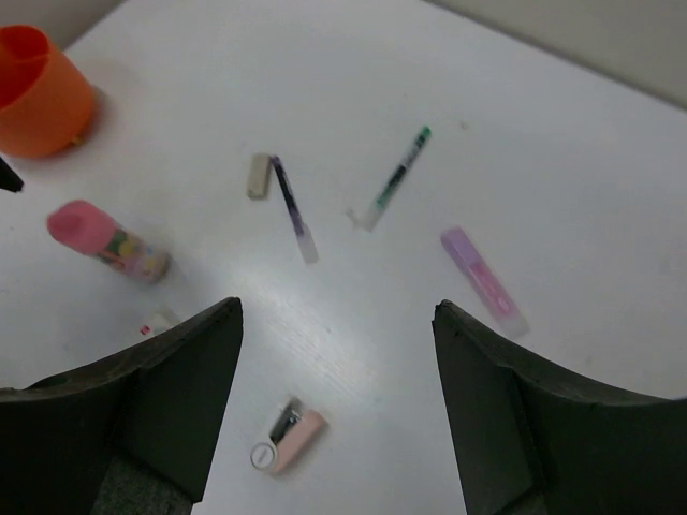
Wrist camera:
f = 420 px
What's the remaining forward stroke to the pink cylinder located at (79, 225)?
Estimated 6.4 inches.
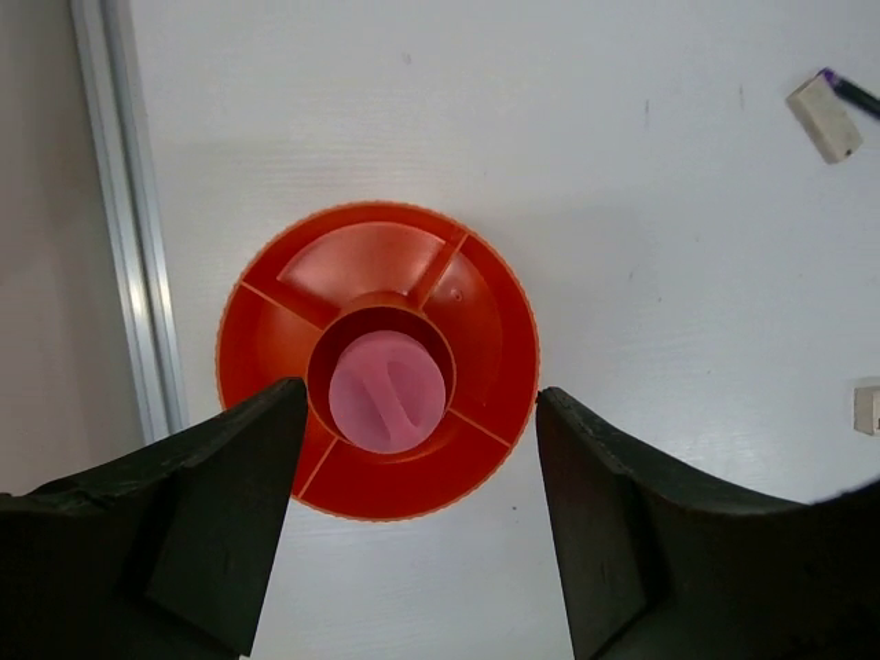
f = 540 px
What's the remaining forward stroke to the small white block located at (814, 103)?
Estimated 9.8 inches.
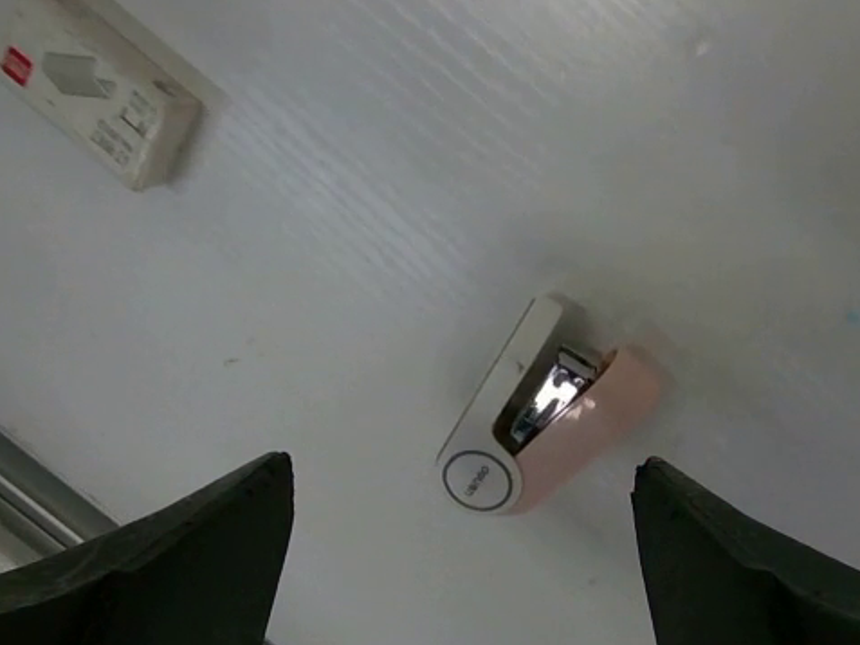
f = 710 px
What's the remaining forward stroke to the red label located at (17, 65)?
Estimated 4.6 inches.
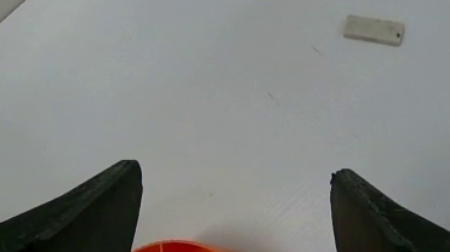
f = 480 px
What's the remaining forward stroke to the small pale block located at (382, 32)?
Estimated 10.7 inches.
